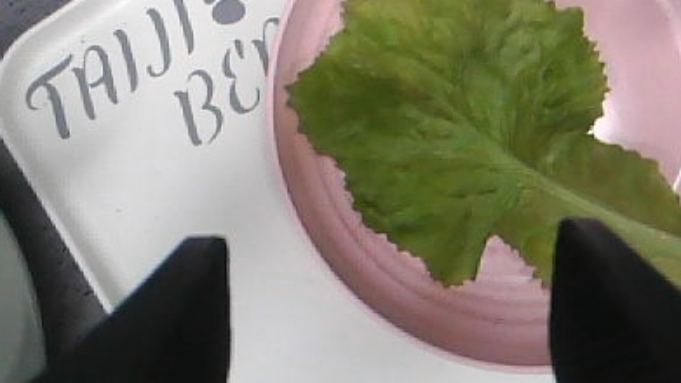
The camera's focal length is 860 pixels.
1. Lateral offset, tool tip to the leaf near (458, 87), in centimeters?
right by 3 cm
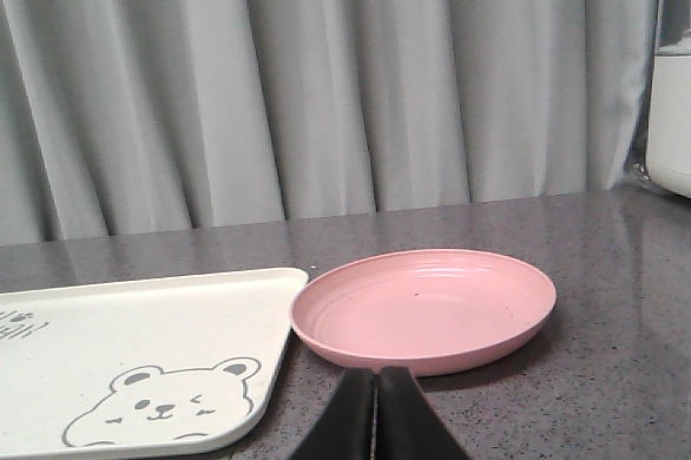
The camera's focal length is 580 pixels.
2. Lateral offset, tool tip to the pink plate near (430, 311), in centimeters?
right by 5 cm
